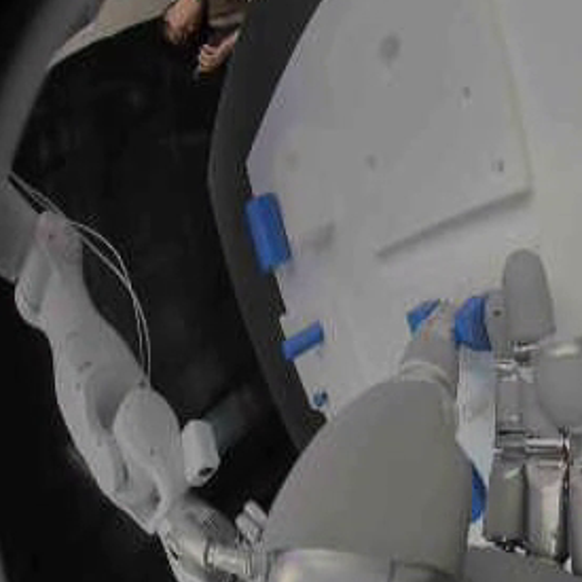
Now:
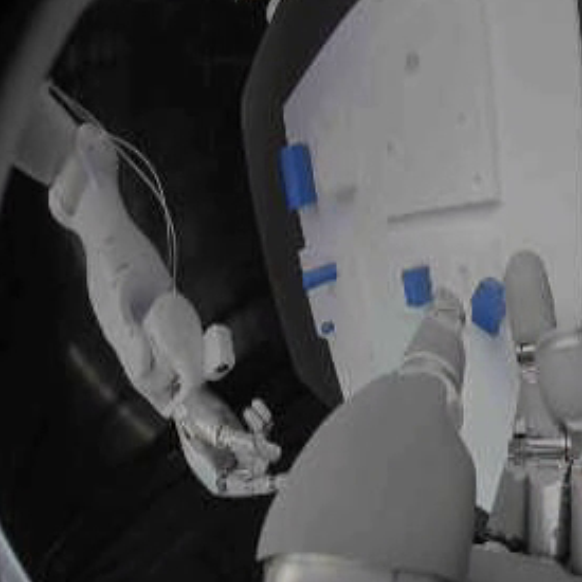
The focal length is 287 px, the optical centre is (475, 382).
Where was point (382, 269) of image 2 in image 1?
[375, 317]
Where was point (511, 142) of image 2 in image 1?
[538, 112]
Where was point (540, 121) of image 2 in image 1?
[576, 78]
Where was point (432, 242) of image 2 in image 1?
[440, 268]
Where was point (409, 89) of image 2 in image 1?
[390, 82]
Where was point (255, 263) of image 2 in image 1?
[241, 340]
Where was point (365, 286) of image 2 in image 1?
[358, 343]
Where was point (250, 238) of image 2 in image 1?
[234, 314]
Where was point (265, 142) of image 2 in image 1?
[234, 206]
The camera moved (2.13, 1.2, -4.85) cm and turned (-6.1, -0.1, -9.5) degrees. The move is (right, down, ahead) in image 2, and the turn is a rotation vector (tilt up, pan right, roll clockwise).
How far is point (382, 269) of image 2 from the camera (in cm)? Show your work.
Same point in image 1: (375, 317)
Lens distortion: too large to triangulate
Estimated depth ≈ 23.7 cm
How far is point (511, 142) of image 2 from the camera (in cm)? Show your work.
Same point in image 1: (538, 112)
Lens distortion: too large to triangulate
Estimated depth ≈ 13.4 cm
